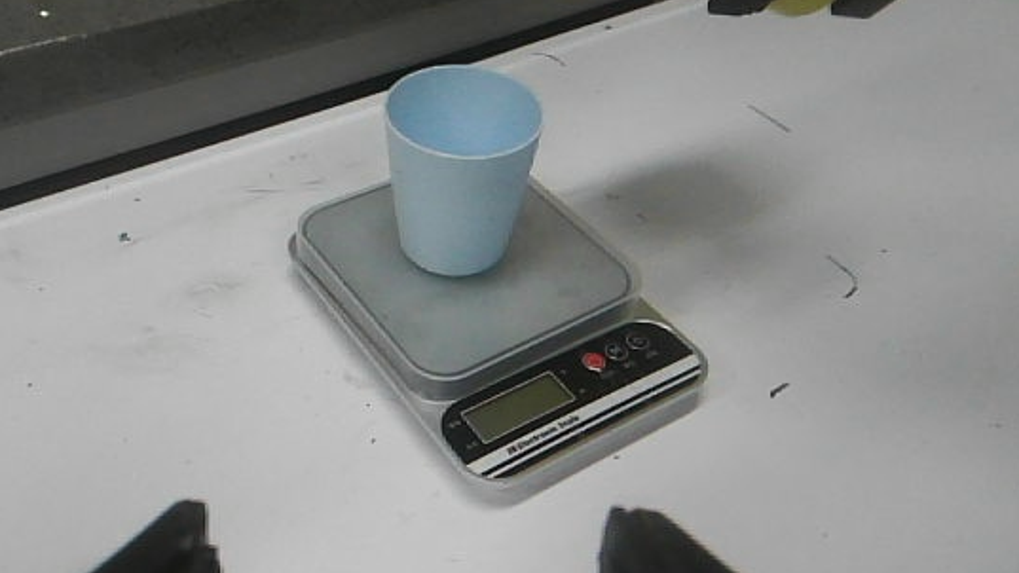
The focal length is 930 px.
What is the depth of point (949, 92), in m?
0.69
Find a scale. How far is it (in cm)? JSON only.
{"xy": [532, 365], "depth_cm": 45.8}
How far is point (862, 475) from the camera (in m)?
0.45
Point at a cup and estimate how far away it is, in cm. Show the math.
Location: (462, 122)
Opposite edges: (463, 67), (463, 274)
Span in the image = 274 - 67 = 207 px
Physical span ≈ 10.0 cm
Depth = focal length × physical span / span in the image = 930 × 10.0 / 207 = 44.9 cm
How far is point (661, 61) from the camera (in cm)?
70.5
